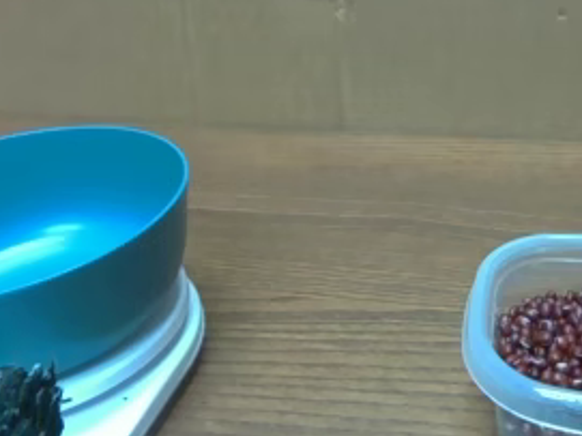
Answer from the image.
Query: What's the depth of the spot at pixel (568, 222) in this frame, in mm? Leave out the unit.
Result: 474
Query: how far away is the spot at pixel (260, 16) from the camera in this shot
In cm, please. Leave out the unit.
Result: 62.8
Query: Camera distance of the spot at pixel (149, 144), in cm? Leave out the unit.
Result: 40.4
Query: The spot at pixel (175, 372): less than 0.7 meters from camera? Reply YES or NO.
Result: YES.
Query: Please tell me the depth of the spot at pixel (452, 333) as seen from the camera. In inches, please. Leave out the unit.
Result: 15.3
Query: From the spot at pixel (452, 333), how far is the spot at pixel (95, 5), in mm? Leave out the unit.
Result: 479
